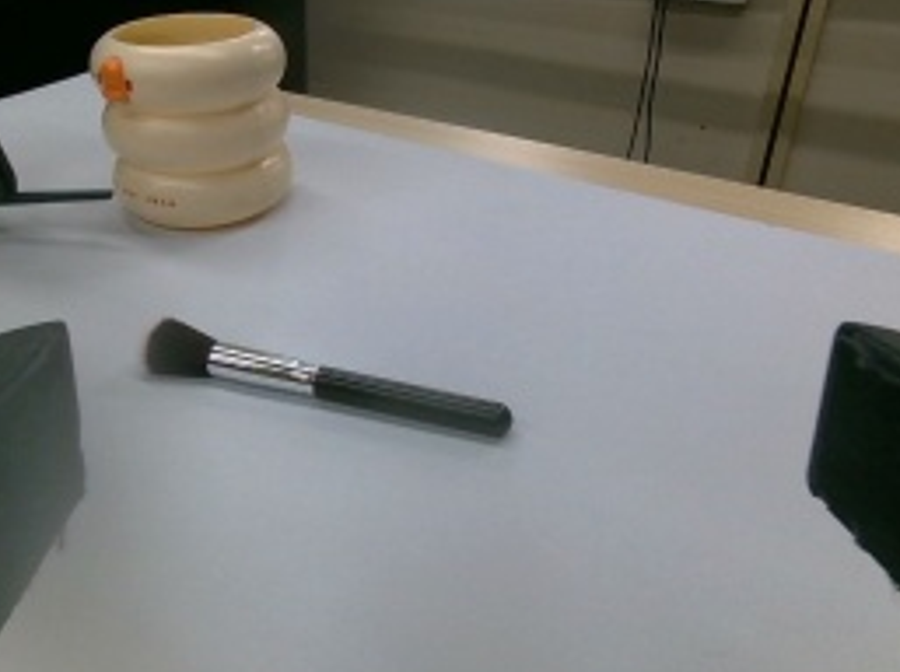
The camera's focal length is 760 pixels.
Q: Hey, how wide's the cream ribbed holder?
A: Approx. 3.8 inches
Q: Compare the makeup brush at (183,355) with the cream ribbed holder: which one is closer to the camera?
A: The makeup brush
Q: What's the spatial distance between the makeup brush at (183,355) and the cream ribbed holder at (183,68)?
A: Approx. 5.9 inches
